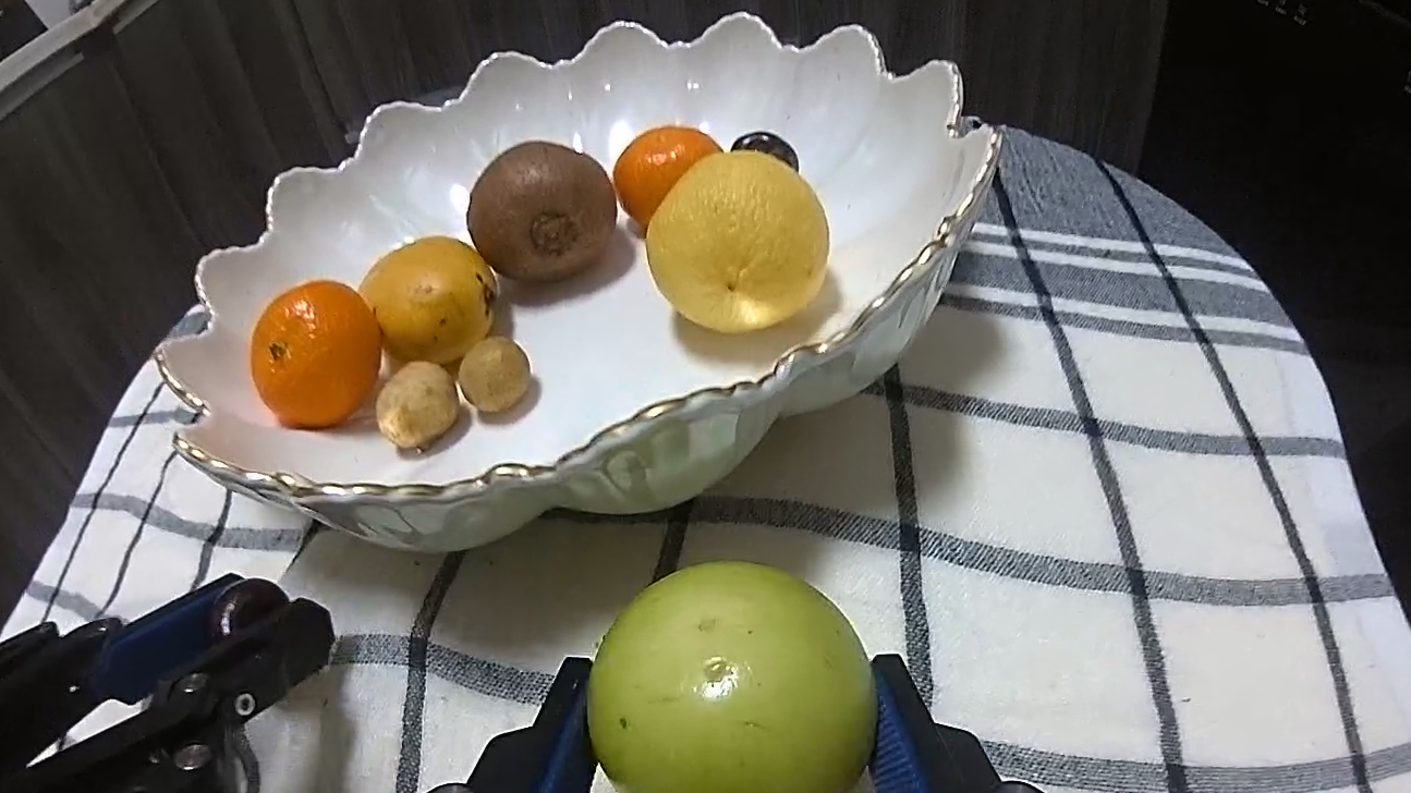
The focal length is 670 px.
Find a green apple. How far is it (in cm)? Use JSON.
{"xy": [729, 692], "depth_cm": 8.8}
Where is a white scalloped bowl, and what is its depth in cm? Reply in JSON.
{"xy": [625, 378], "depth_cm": 20.4}
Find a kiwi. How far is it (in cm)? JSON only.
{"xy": [542, 210], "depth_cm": 20.6}
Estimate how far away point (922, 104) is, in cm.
19.6
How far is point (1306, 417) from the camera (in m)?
0.174
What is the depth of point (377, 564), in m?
0.180
